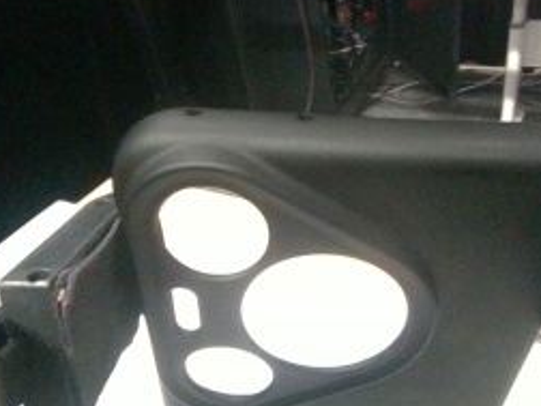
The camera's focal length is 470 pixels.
| 3D dist the phone case at (372,286) to the surface at (469,59) | 2097 millimetres. |
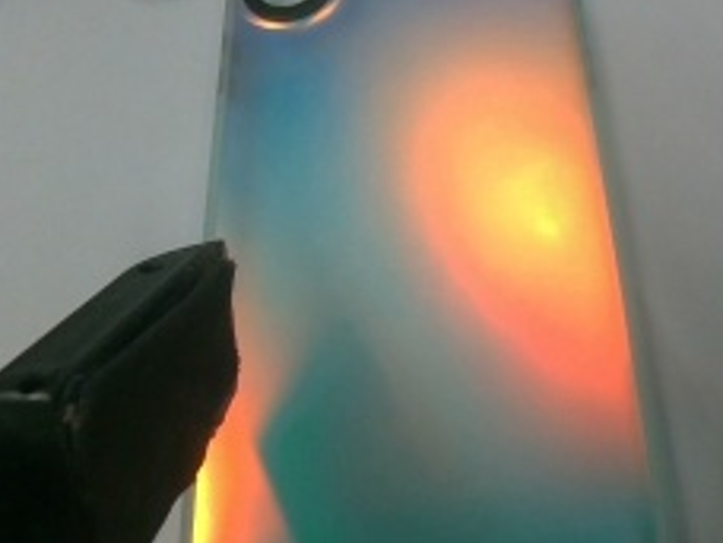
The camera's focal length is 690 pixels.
| 3D dist the surface at (493,71) to the case at (439,255) | 40 millimetres. |
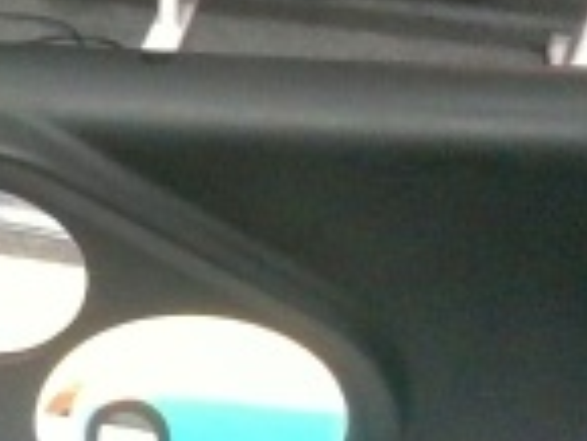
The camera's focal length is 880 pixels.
| 3D dist the phone case at (398,212) to the surface at (317,135) | 10 millimetres. |
